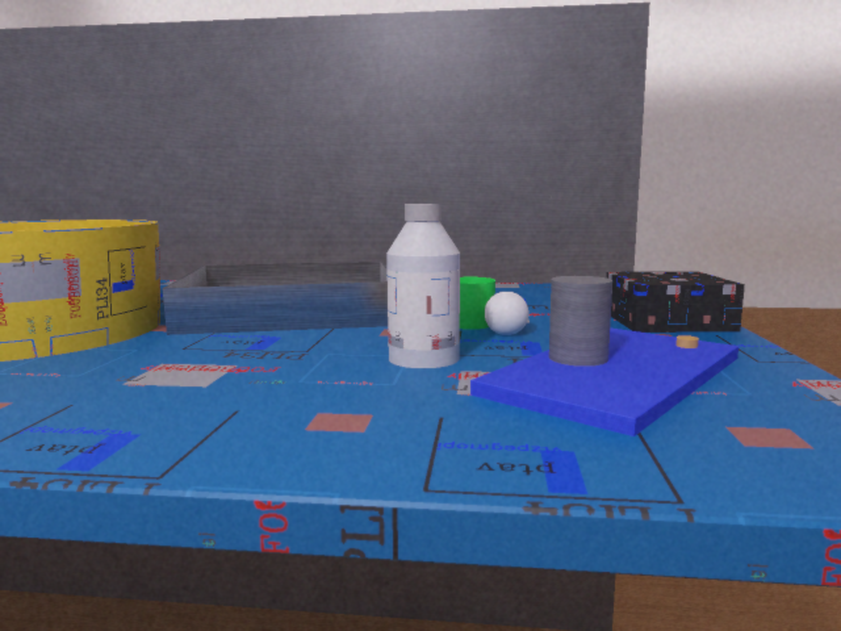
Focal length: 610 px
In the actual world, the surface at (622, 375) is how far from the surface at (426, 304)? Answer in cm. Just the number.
15.4

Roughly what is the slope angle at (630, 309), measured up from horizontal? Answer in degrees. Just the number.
90

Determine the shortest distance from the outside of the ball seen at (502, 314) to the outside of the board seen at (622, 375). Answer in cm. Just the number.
6.1

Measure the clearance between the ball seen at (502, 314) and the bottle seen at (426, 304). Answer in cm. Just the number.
6.7

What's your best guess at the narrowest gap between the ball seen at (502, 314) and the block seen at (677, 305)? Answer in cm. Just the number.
10.7

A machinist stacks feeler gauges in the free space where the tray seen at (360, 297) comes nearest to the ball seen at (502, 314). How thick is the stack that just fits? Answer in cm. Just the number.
9.4

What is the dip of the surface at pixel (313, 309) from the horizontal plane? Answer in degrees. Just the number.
90

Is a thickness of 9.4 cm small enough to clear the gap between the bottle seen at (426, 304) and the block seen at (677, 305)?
Yes.

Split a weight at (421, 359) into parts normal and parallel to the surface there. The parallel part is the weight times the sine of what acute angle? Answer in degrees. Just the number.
90

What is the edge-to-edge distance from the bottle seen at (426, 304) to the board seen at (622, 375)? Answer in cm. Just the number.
5.7

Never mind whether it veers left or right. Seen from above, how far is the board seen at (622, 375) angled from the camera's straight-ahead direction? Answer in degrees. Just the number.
41

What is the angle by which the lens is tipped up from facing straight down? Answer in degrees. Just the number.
79

